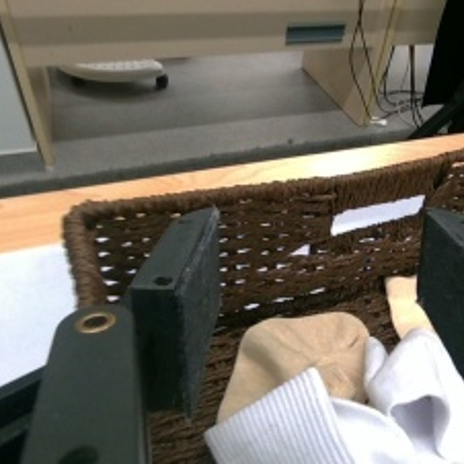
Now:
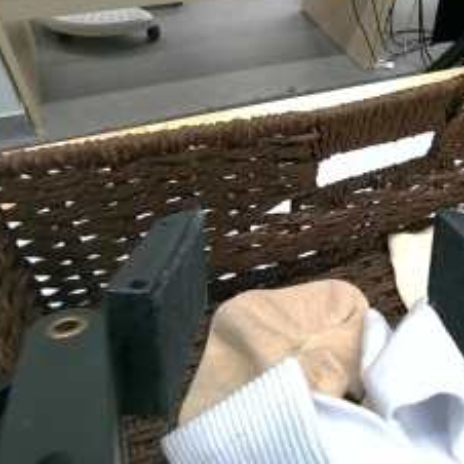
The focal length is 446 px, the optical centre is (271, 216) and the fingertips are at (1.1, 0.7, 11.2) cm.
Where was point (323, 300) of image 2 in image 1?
[332, 329]
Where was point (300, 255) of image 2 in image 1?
[312, 291]
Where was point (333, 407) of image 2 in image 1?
[345, 406]
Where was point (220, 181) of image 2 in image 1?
[258, 228]
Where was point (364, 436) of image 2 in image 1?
[368, 428]
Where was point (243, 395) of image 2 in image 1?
[271, 397]
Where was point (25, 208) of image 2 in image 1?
[114, 242]
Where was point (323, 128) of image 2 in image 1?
[339, 190]
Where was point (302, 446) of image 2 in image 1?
[323, 432]
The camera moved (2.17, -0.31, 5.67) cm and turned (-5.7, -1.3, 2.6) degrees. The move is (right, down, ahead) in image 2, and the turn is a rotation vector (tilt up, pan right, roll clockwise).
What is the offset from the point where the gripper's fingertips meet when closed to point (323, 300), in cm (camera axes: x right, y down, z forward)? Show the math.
Same point in image 1: (332, 329)
Lens distortion: small
Corrected for the turn = (332, 329) rotated by (5.7, 1.3, -2.6) degrees = (345, 280)
Shift in x = 345 - 323 = 22 px
Pixels from centre = 345 - 271 = 74 px
Depth = (focal length × move right - pixels from centre × move ahead) / shift = (446 × 2.17 - 74 × 5.67) / 22 = (967.82 - 419.58) / 22 = 548.24 / 22 = 24.9 cm
Right of the camera = (x - centre x) × depth / focal length = (323 - 271) × 24.9 / 446 = 2.9 cm
Down from the camera = (y - centre y) × depth / focal length = (300 - 216) × 24.9 / 446 = 4.7 cm
Offset = (right, down, depth) - fingertips = (2.9, 4.7, 24.9) - (1.1, 0.7, 11.2) = (1.8, 4.0, 13.7) cm
Between the fingers? no
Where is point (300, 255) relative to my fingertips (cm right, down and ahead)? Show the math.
Same point in image 1: (312, 291)
Lens distortion: small
Corrected for the turn = (312, 291) rotated by (5.7, 1.3, -2.6) degrees = (324, 244)
Shift in x = 324 - 300 = 24 px
Pixels from centre = 324 - 271 = 53 px
Depth = (focal length × move right - pixels from centre × move ahead) / shift = (446 × 2.17 - 53 × 5.67) / 24 = (967.82 - 300.51) / 24 = 667.31 / 24 = 27.8 cm
Right of the camera = (x - centre x) × depth / focal length = (300 - 271) × 27.8 / 446 = 1.8 cm
Down from the camera = (y - centre y) × depth / focal length = (255 - 216) × 27.8 / 446 = 2.4 cm
Offset = (right, down, depth) - fingertips = (1.8, 2.4, 27.8) - (1.1, 0.7, 11.2) = (0.7, 1.7, 16.6) cm
Between the fingers? no
